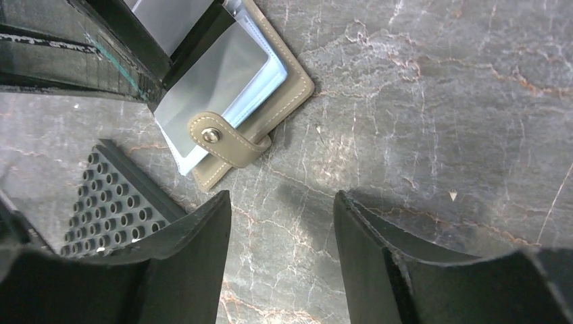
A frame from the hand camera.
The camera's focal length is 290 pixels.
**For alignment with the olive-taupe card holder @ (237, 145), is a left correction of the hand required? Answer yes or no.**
Yes

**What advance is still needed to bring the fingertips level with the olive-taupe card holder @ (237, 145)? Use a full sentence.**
Depth-wise, along the approach, the olive-taupe card holder @ (237, 145) lies in front of the fingers by 2 centimeters.

